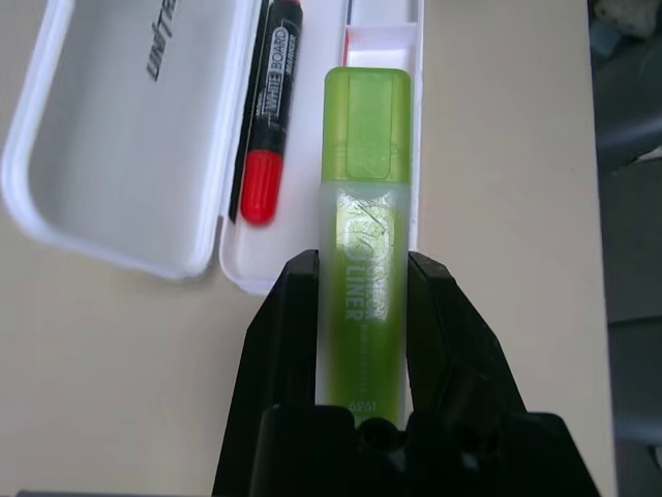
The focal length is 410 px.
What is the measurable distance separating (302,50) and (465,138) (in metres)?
0.099

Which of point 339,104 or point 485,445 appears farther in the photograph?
point 339,104

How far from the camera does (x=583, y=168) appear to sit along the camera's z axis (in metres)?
0.187

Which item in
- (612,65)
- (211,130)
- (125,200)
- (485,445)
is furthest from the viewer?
(612,65)

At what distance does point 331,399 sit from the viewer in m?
0.108

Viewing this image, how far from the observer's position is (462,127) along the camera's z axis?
200 mm

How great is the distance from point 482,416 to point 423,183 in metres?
0.139

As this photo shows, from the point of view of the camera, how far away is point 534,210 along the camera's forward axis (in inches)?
7.25

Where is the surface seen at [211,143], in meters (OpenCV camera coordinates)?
(-0.055, -0.050, 0.186)

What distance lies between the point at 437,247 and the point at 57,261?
18.7cm

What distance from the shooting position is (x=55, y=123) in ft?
0.373

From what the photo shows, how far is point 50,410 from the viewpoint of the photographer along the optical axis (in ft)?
0.602

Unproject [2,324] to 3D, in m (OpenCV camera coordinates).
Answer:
(-0.162, 0.035, 0.199)

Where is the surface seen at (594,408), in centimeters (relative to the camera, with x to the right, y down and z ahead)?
(10.2, 6.1, 15.9)

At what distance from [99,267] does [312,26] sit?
0.556 ft

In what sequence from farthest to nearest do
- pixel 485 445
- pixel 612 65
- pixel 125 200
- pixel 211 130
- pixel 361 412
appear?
1. pixel 612 65
2. pixel 211 130
3. pixel 125 200
4. pixel 361 412
5. pixel 485 445

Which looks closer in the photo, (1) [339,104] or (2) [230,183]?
(1) [339,104]

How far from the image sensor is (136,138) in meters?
0.144

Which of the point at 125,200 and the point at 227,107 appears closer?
the point at 125,200

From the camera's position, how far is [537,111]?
7.78 inches

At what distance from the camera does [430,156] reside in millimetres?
198

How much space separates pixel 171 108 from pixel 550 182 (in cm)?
16.8

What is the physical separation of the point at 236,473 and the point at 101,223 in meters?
0.106
